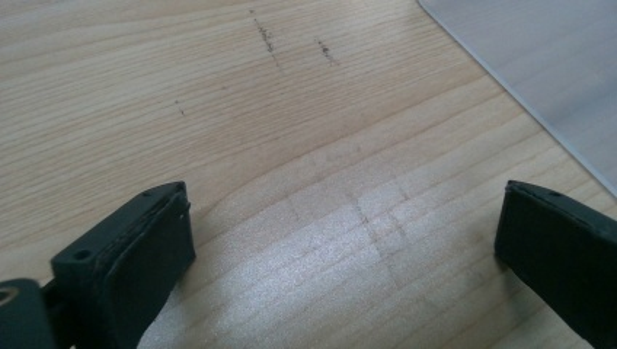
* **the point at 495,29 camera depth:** 5.5 inches
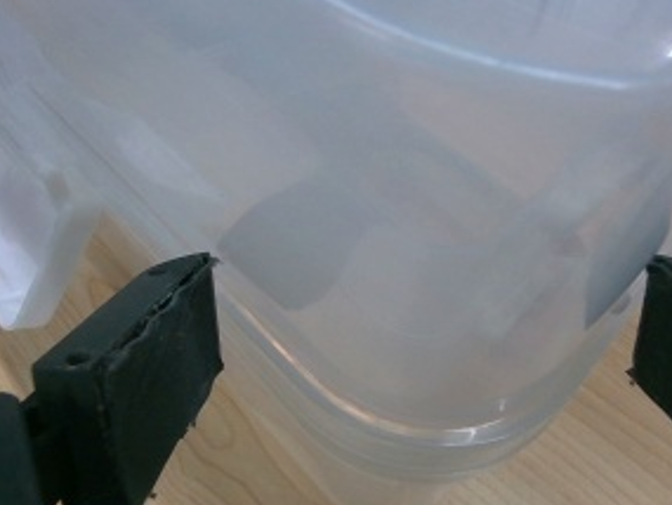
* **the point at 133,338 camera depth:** 2.9 inches
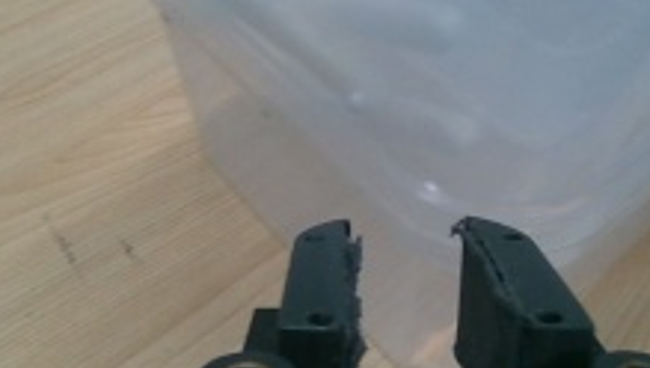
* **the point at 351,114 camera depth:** 6.5 inches
